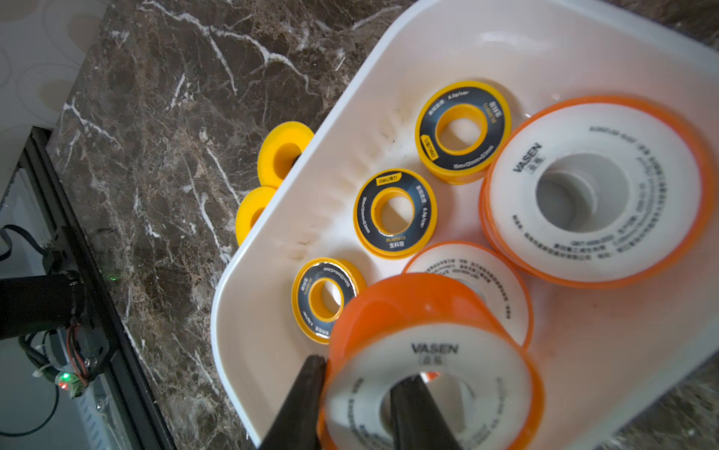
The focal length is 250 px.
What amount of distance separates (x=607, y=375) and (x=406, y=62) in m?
0.155

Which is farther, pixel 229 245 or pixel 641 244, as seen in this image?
pixel 229 245

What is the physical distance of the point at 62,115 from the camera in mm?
396

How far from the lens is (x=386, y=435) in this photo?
3.38 inches

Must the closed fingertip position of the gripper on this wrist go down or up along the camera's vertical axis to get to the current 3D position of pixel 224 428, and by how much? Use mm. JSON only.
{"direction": "down", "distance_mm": 128}

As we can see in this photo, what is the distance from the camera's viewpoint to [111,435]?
0.292 m

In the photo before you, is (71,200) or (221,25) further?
(71,200)

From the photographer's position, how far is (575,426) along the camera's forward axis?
9.0cm

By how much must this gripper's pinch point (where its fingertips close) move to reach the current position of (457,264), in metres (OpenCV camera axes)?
(0.055, -0.029, 0.047)

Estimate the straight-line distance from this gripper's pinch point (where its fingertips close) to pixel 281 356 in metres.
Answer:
0.109

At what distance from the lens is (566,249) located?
104mm

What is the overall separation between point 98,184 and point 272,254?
0.352m

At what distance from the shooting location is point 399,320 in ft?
0.243

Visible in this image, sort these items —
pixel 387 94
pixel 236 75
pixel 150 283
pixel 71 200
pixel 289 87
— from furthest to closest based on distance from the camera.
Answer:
pixel 71 200 > pixel 150 283 > pixel 236 75 > pixel 289 87 > pixel 387 94

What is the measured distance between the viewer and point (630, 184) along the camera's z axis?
3.83 inches

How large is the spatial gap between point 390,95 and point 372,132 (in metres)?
0.022

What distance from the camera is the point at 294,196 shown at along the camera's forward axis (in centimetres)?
14.8

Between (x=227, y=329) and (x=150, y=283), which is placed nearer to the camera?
(x=227, y=329)

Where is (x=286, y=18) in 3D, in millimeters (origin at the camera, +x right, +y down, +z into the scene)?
(-67, -178, 235)

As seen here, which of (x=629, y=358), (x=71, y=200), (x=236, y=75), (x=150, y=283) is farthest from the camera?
(x=71, y=200)

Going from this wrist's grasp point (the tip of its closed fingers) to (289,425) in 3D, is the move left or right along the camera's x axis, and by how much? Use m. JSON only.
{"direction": "left", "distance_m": 0.017}

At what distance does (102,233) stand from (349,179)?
370mm

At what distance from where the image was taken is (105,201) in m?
0.334

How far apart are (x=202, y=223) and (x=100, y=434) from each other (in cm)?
27.9

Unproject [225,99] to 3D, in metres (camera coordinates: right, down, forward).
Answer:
(-0.136, -0.118, 0.259)

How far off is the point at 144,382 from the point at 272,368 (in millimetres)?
225

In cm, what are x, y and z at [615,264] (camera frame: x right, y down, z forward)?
(10.0, 1.5, 9.8)
